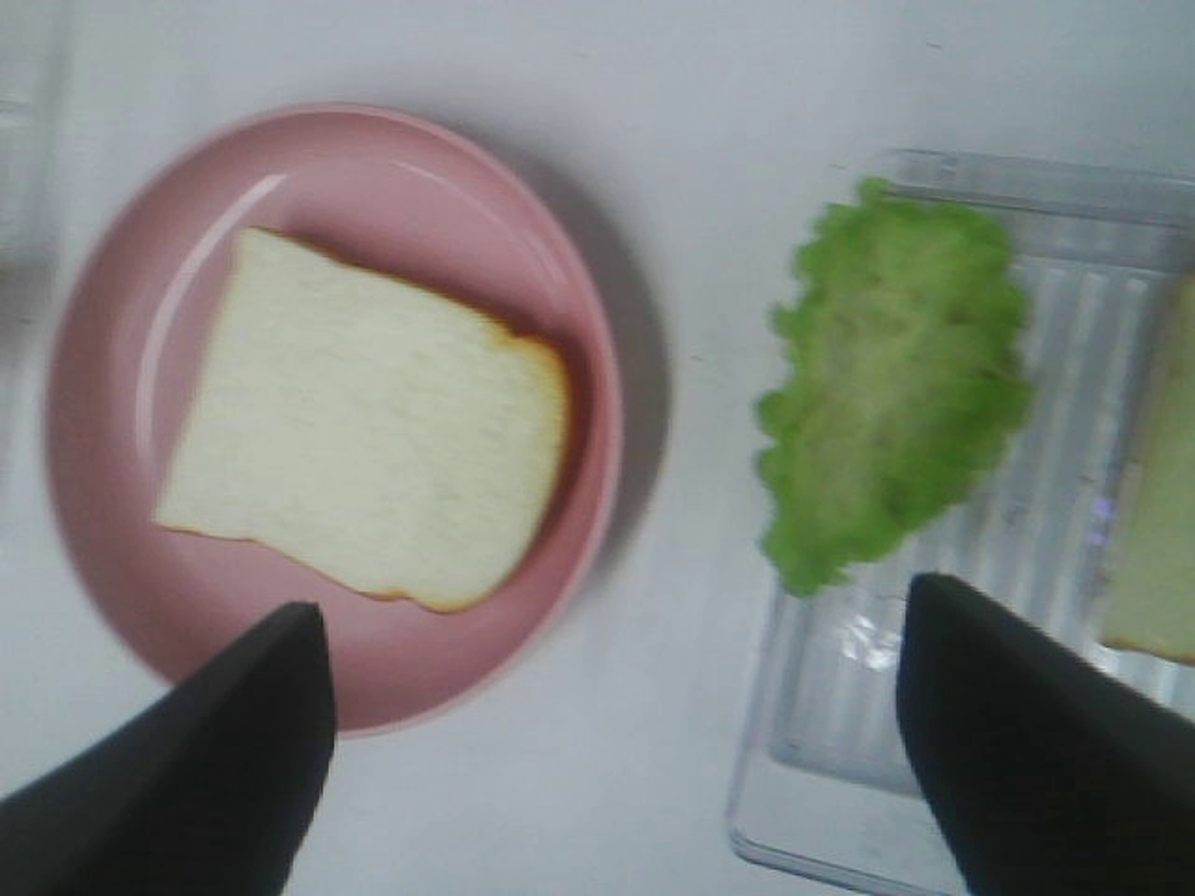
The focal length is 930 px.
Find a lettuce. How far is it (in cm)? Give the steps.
Location: (902, 400)
Edges: (894, 198), (894, 547)
Size in pixels = 547 − 198 = 349 px
Real size ≈ 10.3 cm
Depth = focal length × real size / size in pixels = 930 × 10.3 / 349 = 27.4 cm
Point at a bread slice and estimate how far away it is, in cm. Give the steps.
Location: (376, 430)
Edges: (324, 573), (420, 289)
Size in pixels = √((420 − 324)² + (573 − 289)²) = 300 px
Real size ≈ 10.0 cm
Depth = focal length × real size / size in pixels = 930 × 10.0 / 300 = 31.0 cm
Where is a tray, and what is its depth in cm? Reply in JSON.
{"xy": [1102, 238], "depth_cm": 27.6}
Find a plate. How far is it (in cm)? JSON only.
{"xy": [379, 187], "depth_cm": 31.6}
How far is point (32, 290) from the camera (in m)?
0.366
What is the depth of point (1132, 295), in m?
0.275
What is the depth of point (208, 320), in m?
0.337
